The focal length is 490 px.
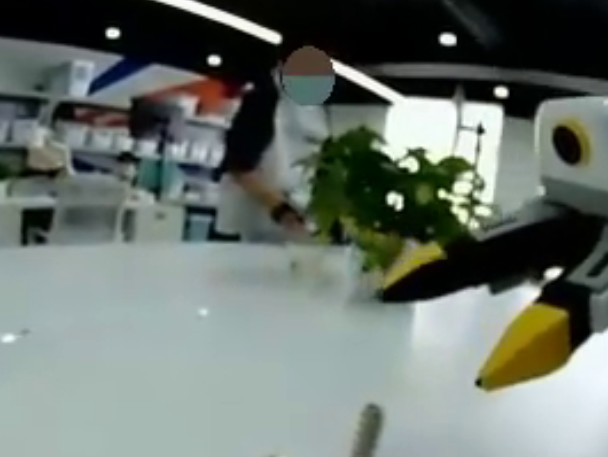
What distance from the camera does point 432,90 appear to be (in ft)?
17.476

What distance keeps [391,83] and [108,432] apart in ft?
18.374

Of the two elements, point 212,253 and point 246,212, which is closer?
point 212,253

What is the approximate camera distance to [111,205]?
113.81 inches

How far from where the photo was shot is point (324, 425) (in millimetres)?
360

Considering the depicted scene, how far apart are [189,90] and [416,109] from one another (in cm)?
250.4

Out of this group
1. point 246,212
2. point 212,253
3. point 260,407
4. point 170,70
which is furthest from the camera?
point 170,70

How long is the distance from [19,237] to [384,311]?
250.7 cm

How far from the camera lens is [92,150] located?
14.202 feet

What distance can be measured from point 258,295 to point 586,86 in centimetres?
467.2

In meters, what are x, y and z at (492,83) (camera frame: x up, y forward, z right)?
(1.638, 4.816, 1.986)

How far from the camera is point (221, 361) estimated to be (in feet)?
1.531

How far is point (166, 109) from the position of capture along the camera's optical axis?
4.193 m

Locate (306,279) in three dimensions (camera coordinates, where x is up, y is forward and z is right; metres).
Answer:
(-0.107, 1.026, 0.005)

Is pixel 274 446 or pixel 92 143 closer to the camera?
pixel 274 446

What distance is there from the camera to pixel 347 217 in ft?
2.898

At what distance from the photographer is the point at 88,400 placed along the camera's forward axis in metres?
0.331

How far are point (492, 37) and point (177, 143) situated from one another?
3.043m

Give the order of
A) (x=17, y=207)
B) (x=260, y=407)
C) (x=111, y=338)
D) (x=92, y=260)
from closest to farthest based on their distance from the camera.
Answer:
(x=260, y=407)
(x=111, y=338)
(x=92, y=260)
(x=17, y=207)

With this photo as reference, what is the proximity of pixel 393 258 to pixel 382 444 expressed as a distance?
1.769 feet

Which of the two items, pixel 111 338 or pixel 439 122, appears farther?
pixel 439 122

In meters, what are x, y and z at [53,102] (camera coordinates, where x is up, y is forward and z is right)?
(1.355, 4.200, -2.344)

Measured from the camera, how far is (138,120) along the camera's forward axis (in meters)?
4.085
